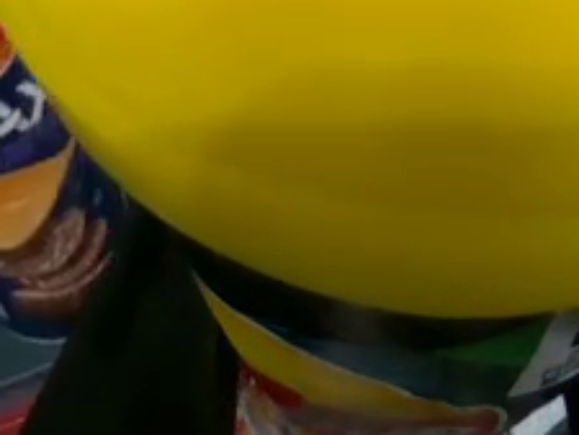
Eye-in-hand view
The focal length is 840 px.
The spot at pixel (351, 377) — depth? 7.4 cm
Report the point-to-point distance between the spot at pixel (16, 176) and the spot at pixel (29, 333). 9.9 cm
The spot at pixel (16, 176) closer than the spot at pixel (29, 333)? yes
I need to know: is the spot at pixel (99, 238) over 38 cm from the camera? no
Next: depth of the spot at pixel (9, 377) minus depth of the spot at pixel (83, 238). 4.3 cm
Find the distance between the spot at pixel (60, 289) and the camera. 30.1 cm
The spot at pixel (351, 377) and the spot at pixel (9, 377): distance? 28.0 cm
